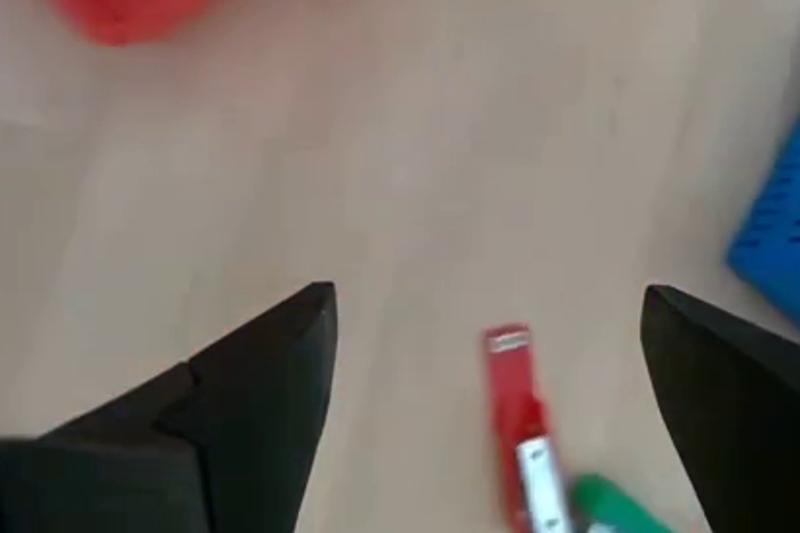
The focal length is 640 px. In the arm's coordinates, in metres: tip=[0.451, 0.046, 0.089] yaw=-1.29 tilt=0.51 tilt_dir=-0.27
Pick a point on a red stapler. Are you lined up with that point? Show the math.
Red stapler: pixel (521, 440)
Going straight down, the gripper lands at: (383, 284)
Error right in the image ~ 0.049 m
Error up in the image ~ -0.054 m
Image right, in the arm's axes = (cos(yaw), sin(yaw)) = (cos(-1.29), sin(-1.29)) = (0.277, -0.961)
Image up, in the arm's axes = (-sin(yaw), cos(yaw)) = (0.961, 0.277)
Move = error right * image right + error up * image up = 0.049 * (0.277, -0.961) + (-0.054) * (0.961, 0.277) = (-0.038, -0.062) m
New position = tip + move = (0.451, 0.046) + (-0.038, -0.062) = (0.413, -0.016) m
Distance to move = sqrt((-0.038)**2 + (-0.062)**2) = 0.073 m
Lined up (within 0.02 m)? 0.073 >= 0.02, so no
